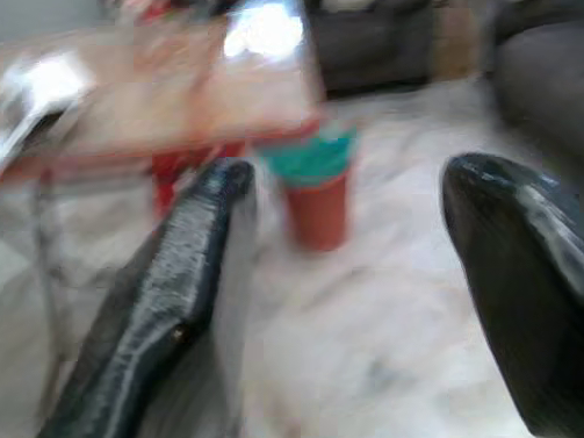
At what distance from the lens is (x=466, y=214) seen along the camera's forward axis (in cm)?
8.5

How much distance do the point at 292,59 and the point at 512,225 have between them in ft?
2.054

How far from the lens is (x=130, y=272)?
0.203ft

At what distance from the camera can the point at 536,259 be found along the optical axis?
0.064 metres

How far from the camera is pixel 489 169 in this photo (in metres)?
0.080

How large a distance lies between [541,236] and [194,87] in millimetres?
585

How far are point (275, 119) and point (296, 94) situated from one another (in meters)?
0.073

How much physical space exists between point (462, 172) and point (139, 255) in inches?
2.35

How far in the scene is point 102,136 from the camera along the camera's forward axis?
1.643 feet

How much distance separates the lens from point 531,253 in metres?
0.065

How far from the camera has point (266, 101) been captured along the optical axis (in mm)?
518

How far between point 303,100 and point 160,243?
1.523 feet

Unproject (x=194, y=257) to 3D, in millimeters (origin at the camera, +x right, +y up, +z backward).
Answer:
(-13, -5, -61)

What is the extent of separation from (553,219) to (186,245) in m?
0.050

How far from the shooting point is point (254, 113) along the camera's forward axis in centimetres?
49.6

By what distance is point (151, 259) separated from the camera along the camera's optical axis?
0.062 m

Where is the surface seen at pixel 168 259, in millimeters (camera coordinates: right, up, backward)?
(-16, -5, -61)

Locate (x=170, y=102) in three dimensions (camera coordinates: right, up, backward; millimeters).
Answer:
(-146, 140, -562)
